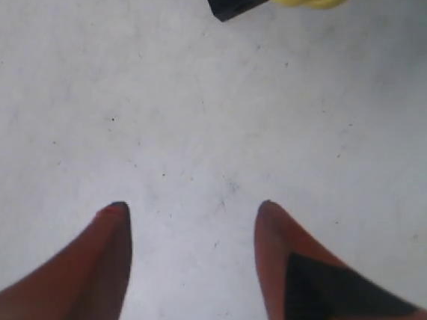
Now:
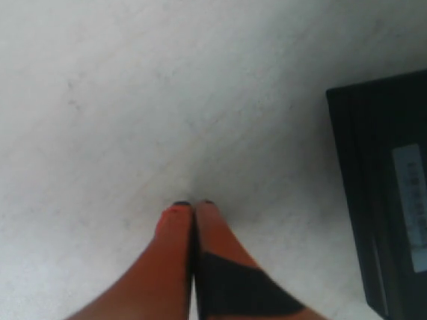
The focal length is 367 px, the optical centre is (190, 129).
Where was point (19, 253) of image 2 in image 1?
[33, 32]
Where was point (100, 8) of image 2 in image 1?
out of view
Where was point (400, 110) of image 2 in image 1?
out of view
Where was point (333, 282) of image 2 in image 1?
[195, 11]
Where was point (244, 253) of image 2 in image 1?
on the gripper
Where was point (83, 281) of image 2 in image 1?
[64, 40]
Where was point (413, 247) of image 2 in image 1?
out of view
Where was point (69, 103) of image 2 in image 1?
out of view
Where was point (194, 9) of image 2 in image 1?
out of view
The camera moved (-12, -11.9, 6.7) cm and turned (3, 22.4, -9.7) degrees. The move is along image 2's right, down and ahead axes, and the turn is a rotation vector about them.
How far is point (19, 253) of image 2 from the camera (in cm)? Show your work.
Match in image 1: (33, 32)
Lens distortion: small
Corrected for the turn = (33, 32) rotated by (-3, -22.4, 9.7) degrees = (-152, -19)
Parallax in y = -19 - 253 = -272 px
Pixels from centre = -19 - 129 = -148 px
Depth = (focal length * move down - pixels from centre * move ahead) / parallax = (367 * (-11.9) - (-148) * 6.7) / (-272) = (-4367.3 - (-991.6)) / (-272) = -3375.7 / (-272) = 12.4 cm
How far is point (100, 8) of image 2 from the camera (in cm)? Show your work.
Match in image 1: out of view, so can't triangulate
Depth ≈ 12.6 cm
